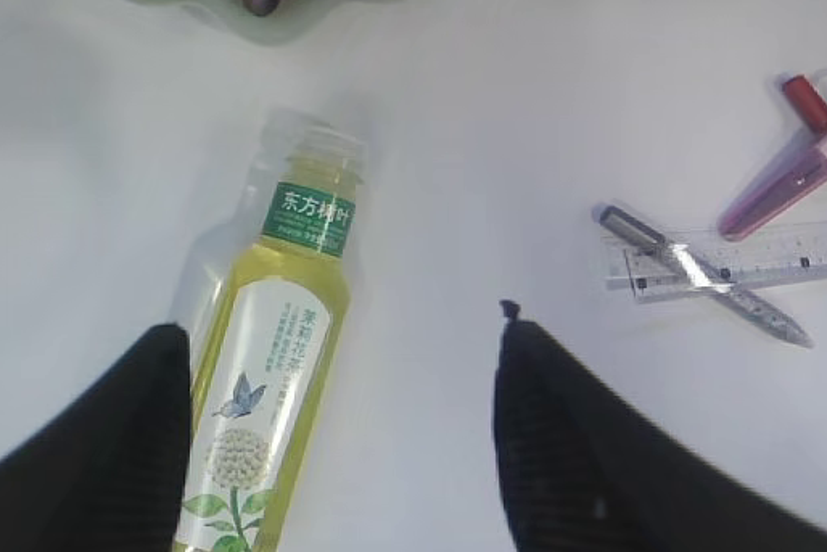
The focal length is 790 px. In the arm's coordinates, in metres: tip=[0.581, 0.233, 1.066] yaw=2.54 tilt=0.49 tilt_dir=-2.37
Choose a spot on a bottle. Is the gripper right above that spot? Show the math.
Bottle: at (267, 354)
Spot straight below the gripper: (282, 303)
Gap right in the picture: about -0.005 m
Gap up in the picture: about -0.023 m
Picture right, in the arm's axes = (cos(yaw), sin(yaw)) = (cos(2.54), sin(2.54)) = (-0.824, 0.566)
Picture up, in the arm's axes = (-sin(yaw), cos(yaw)) = (-0.566, -0.824)
Move = gap right * picture right + gap up * picture up = -0.005 * (-0.824, 0.566) + (-0.023) * (-0.566, -0.824) = (0.017, 0.016) m
Goal = tip + move = (0.581, 0.233) + (0.017, 0.016) = (0.598, 0.249) m
Length of the move = sqrt(0.017^2 + 0.016^2) = 0.023 m
Lined up (within 0.02 m)? 0.023 >= 0.02, so no
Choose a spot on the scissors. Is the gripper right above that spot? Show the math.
Scissors: at (818, 164)
Spot straight below the gripper: (282, 303)
Gap right in the picture: about 0.293 m
Gap up in the picture: about 0.075 m
Picture right, in the arm's axes = (cos(yaw), sin(yaw)) = (cos(2.54), sin(2.54)) = (-0.824, 0.566)
Picture up, in the arm's axes = (-sin(yaw), cos(yaw)) = (-0.566, -0.824)
Move = gap right * picture right + gap up * picture up = 0.293 * (-0.824, 0.566) + 0.075 * (-0.566, -0.824) = (-0.284, 0.104) m
Goal = tip + move = (0.581, 0.233) + (-0.284, 0.104) = (0.297, 0.337) m
Length of the move = sqrt((-0.284)^2 + 0.104^2) = 0.302 m
Lined up (within 0.02 m)? 0.302 >= 0.02, so no
